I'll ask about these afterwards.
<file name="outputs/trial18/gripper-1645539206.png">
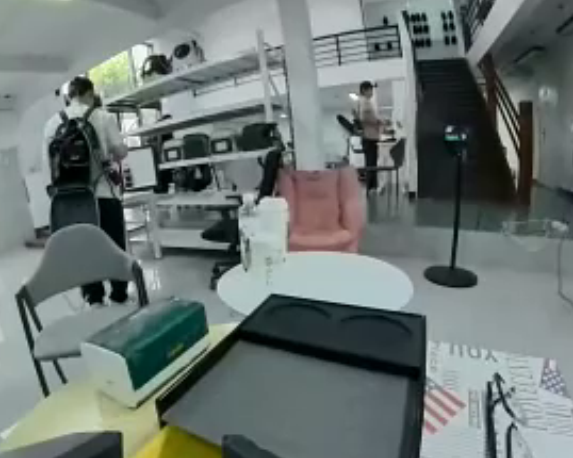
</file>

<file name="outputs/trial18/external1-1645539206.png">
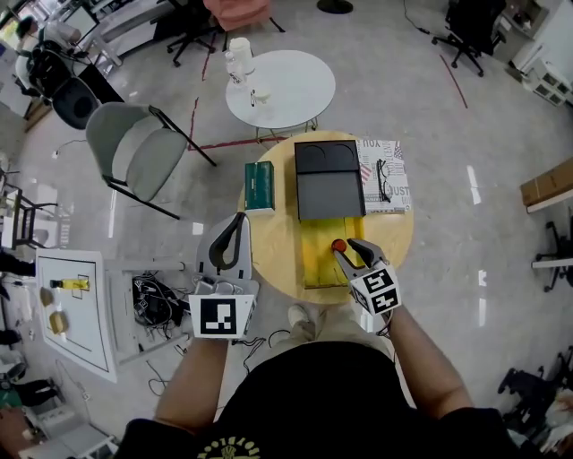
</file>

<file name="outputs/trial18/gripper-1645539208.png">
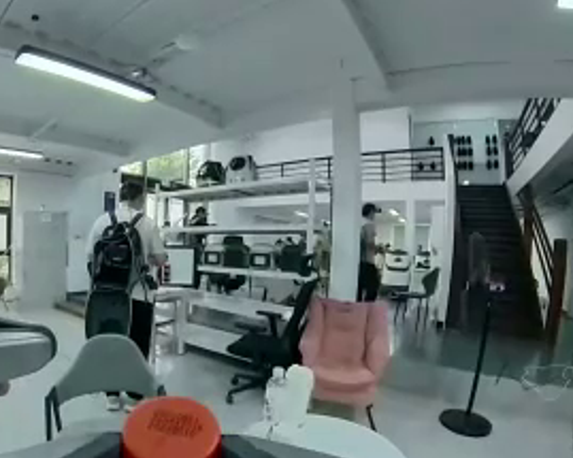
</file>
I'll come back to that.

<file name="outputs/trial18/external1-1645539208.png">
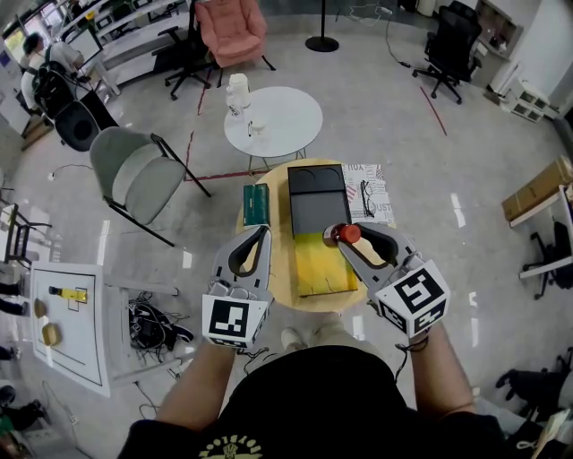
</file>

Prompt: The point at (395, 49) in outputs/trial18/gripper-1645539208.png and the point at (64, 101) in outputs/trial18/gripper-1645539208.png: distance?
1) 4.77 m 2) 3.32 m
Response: 2

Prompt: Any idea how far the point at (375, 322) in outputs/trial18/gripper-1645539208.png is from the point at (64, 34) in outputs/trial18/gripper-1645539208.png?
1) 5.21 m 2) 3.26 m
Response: 2

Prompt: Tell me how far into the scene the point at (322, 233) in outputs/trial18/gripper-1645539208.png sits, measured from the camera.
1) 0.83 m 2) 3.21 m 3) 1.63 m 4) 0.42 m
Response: 2

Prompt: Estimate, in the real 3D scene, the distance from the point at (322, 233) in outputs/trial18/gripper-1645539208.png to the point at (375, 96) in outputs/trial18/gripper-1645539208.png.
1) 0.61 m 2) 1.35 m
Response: 2

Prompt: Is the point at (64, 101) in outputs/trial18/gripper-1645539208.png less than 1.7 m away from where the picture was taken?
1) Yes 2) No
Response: 2

